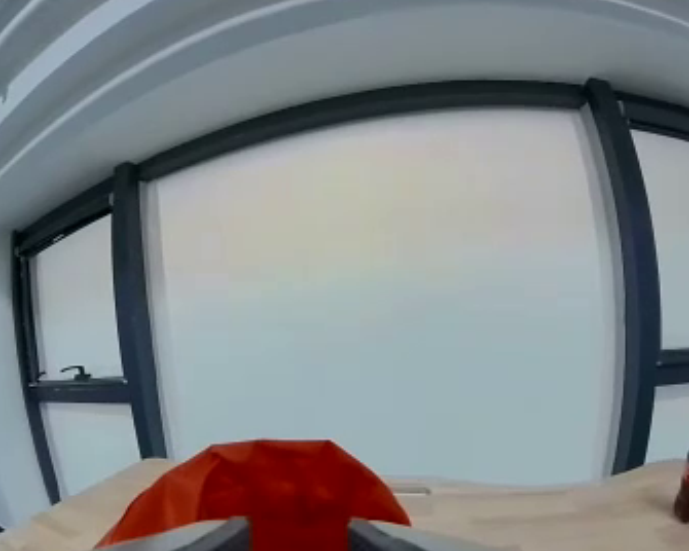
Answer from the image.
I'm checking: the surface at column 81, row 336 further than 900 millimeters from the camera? yes
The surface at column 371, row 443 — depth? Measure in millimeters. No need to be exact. 870
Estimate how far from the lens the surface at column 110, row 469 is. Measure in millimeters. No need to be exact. 975
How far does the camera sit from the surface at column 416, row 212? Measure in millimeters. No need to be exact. 962
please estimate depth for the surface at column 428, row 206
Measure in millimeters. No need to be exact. 959
